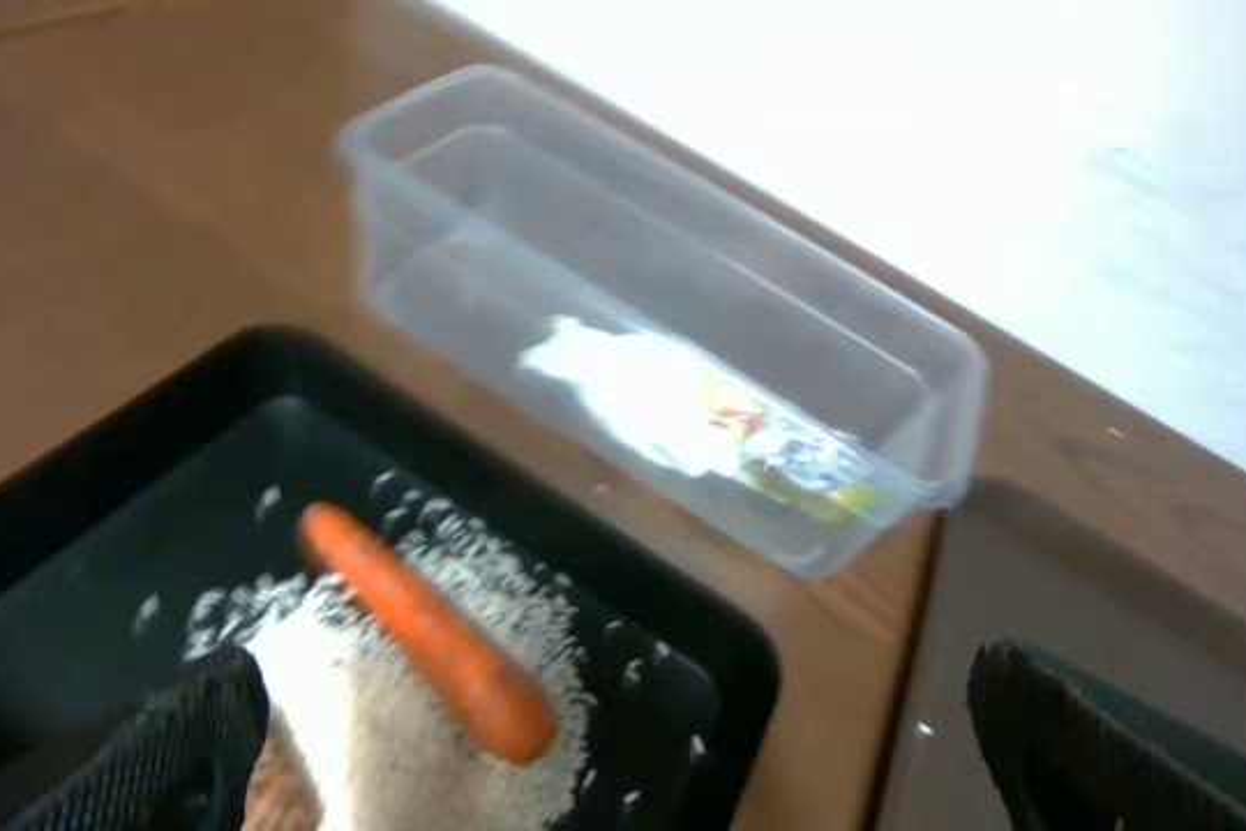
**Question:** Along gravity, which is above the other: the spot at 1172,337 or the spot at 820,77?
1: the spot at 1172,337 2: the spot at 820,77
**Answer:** 2: the spot at 820,77

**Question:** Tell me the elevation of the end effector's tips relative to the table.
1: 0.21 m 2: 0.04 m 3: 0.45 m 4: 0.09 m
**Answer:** 1: 0.21 m

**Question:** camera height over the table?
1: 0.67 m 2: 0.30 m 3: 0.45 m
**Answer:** 2: 0.30 m

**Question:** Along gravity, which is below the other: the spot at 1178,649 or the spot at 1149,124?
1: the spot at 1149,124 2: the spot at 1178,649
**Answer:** 2: the spot at 1178,649

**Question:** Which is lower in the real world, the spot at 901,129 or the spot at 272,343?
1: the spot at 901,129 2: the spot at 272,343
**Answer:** 2: the spot at 272,343

